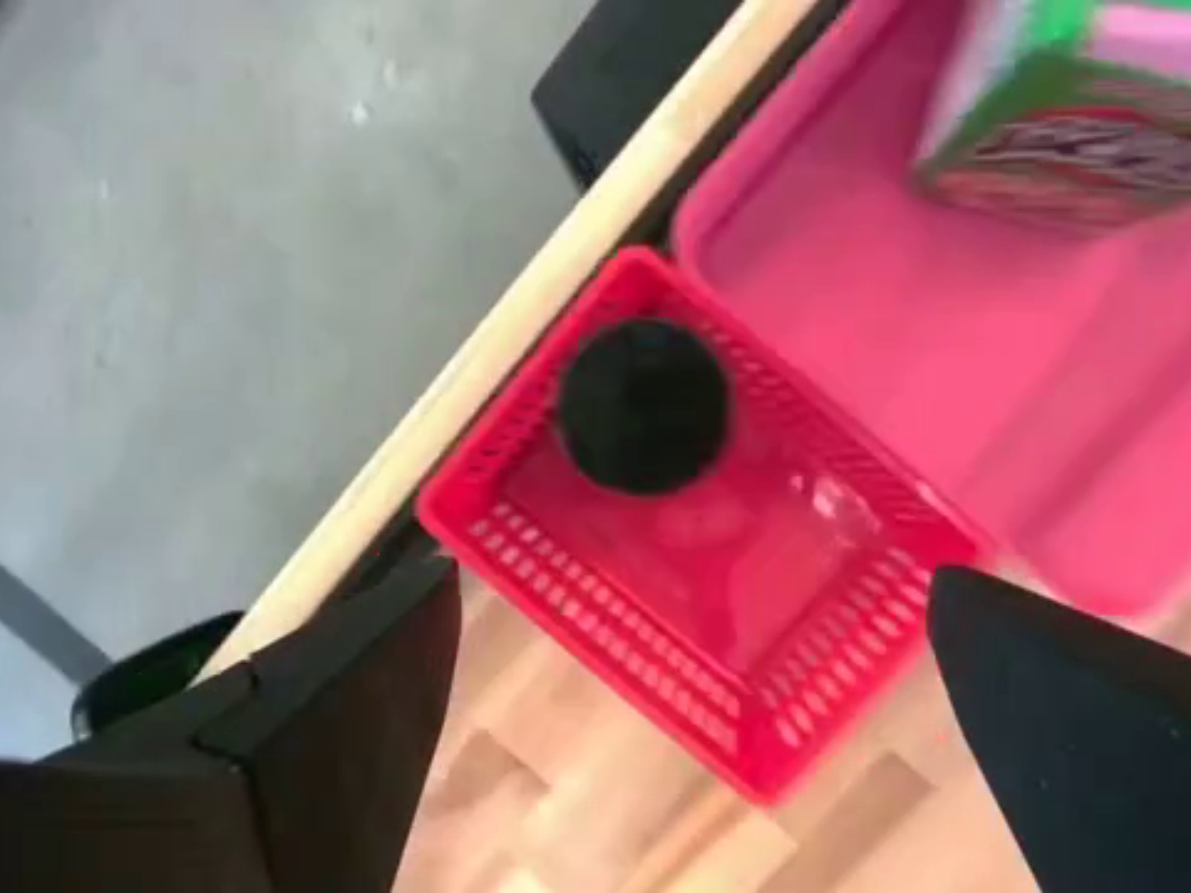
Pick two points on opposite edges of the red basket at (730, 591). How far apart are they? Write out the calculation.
True span ~ 15.1 cm
Edges: (521, 373), (884, 681)
Span in pixels = sqrt((884 - 521)**2 + (681 - 373)**2) = 476 px
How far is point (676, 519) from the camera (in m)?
0.310
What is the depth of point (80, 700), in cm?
30.6
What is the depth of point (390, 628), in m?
0.083
